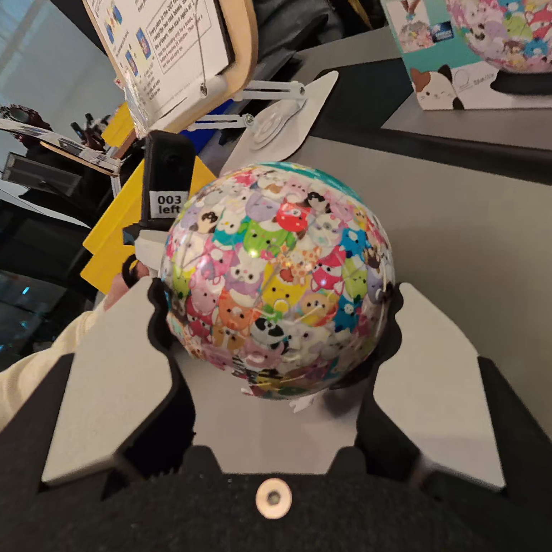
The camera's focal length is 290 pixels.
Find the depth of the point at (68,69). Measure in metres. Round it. 4.0 meters.
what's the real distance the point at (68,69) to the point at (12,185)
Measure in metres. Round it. 1.8 meters.
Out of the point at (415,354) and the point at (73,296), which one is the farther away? The point at (73,296).
